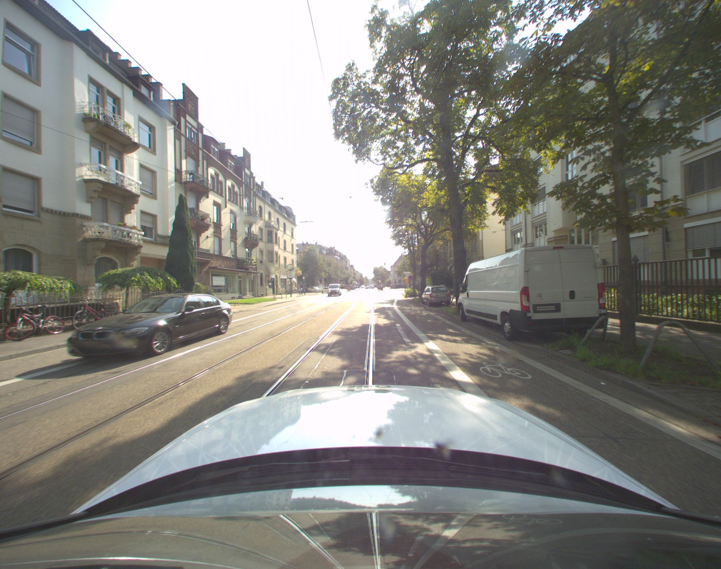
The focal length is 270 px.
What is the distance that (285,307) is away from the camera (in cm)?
2133

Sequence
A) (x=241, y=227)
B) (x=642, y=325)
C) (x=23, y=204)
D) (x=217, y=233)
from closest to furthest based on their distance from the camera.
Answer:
(x=642, y=325) → (x=23, y=204) → (x=217, y=233) → (x=241, y=227)

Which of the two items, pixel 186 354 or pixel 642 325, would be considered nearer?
pixel 186 354

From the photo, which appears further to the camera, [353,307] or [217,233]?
[217,233]

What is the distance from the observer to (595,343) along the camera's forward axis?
5802 millimetres

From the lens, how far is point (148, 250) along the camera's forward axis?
2040cm

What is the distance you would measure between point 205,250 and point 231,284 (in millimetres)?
6007

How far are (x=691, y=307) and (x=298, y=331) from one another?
11795mm

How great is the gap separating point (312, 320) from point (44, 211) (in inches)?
611

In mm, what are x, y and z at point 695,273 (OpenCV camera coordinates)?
(9179, -264, 7498)

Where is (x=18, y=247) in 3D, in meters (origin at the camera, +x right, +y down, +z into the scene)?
(-17.16, -1.73, 13.34)

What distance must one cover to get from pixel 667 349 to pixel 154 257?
27407 mm

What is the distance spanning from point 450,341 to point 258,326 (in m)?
7.51

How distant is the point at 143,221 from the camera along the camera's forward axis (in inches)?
813

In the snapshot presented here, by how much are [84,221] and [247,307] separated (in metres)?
10.9

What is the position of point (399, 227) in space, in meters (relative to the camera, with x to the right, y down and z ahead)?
(3.62, -5.85, 28.83)

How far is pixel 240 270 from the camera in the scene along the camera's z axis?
34284 millimetres

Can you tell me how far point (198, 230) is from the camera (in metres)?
26.7

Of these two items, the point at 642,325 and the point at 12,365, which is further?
the point at 642,325

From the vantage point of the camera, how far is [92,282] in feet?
53.0

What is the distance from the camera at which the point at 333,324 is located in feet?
35.0

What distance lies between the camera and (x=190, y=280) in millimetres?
17090

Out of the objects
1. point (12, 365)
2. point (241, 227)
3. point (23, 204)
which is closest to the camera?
point (12, 365)
